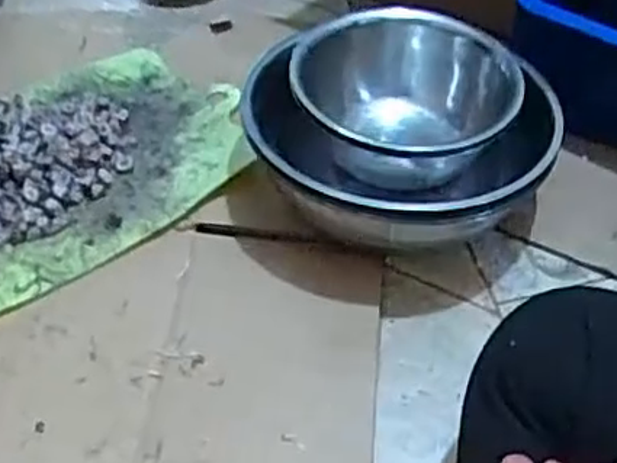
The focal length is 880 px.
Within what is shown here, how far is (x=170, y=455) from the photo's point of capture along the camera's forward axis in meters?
0.613

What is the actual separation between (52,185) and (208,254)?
15.1 cm

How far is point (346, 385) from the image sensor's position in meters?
0.638

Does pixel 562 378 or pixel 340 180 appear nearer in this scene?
pixel 562 378

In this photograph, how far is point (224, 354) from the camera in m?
0.665

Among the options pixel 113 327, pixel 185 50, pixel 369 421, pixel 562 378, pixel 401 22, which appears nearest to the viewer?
pixel 562 378

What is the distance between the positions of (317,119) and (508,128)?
15.6cm

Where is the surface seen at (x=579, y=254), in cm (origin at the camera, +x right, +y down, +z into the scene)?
(23.0, 2.0, 72.9)

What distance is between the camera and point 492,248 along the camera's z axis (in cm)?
73.7

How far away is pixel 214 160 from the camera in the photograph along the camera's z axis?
0.789 meters

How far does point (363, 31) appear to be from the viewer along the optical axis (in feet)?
2.641

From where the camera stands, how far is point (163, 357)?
0.668m

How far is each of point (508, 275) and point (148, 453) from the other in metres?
0.318

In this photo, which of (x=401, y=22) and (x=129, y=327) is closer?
(x=129, y=327)

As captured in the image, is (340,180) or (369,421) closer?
(369,421)

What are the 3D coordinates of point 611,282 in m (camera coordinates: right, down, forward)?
(0.252, 0.042, 0.714)

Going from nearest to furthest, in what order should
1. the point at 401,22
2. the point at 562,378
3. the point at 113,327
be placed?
the point at 562,378, the point at 113,327, the point at 401,22

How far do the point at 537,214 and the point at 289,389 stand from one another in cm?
26.6

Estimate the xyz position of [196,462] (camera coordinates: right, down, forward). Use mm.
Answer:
(-74, 155, 608)

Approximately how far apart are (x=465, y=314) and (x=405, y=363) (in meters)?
0.071

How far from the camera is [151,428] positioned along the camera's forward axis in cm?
62.6

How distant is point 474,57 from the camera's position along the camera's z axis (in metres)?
0.774

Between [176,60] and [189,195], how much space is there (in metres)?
0.256
